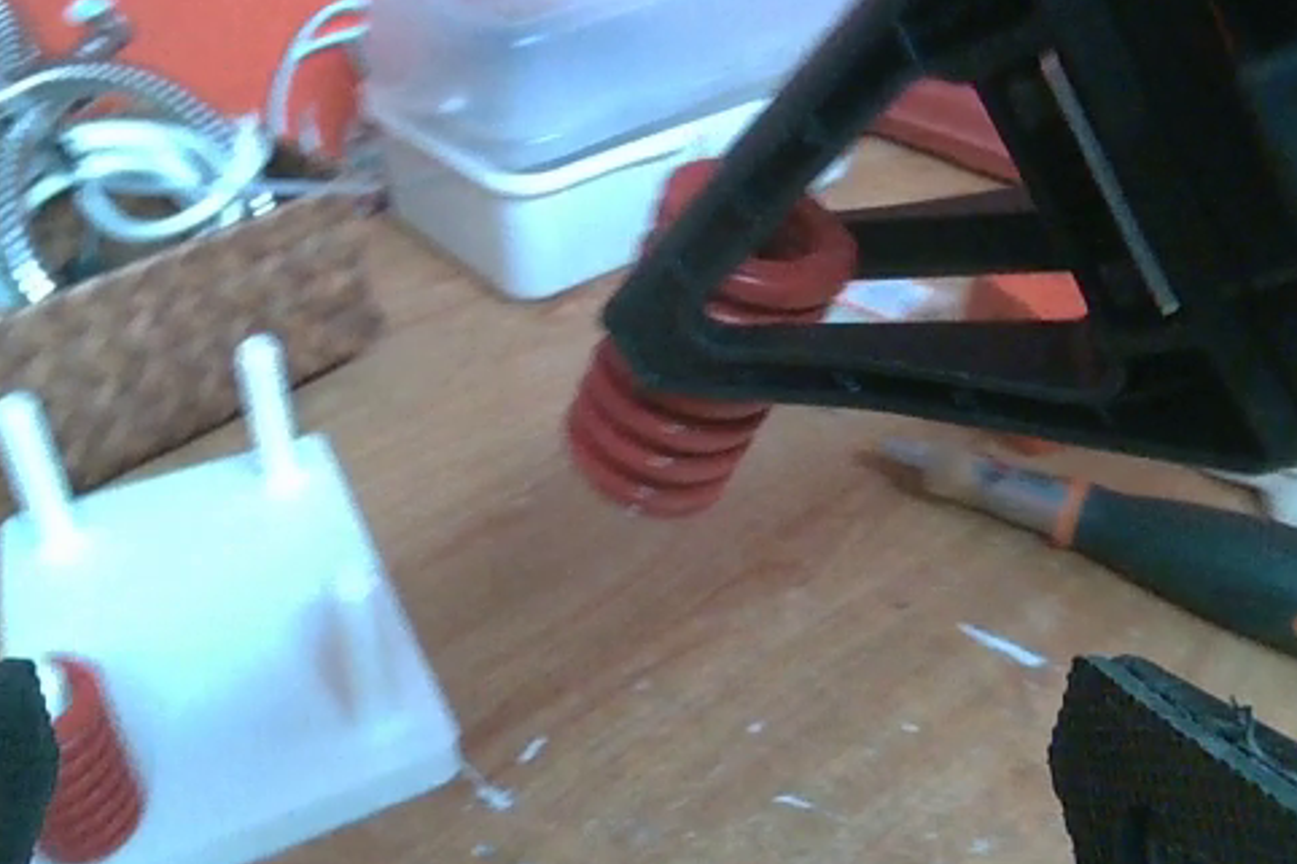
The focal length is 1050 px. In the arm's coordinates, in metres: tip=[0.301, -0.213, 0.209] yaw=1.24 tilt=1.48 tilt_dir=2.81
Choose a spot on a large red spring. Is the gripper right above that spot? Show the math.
Large red spring: pixel (98, 798)
Spot straight below the gripper: below the picture
Offset right in the picture ≈ -0.116 m
Offset up in the picture ≈ 0.100 m
Picture right, in the arm's axes = (cos(yaw), sin(yaw)) = (cos(1.24), sin(1.24)) = (0.325, 0.946)
Picture up, in the arm's axes = (-sin(yaw), cos(yaw)) = (-0.946, 0.325)
Move = offset right * picture right + offset up * picture up = -0.116 * (0.325, 0.946) + 0.100 * (-0.946, 0.325) = (-0.132, -0.077) m
Target = tip + move = (0.301, -0.213) + (-0.132, -0.077) = (0.169, -0.290) m
Distance to move = sqrt((-0.132)^2 + (-0.077)^2) = 0.153 m
Lined up (within 0.02 m)? 0.153 >= 0.02, so no
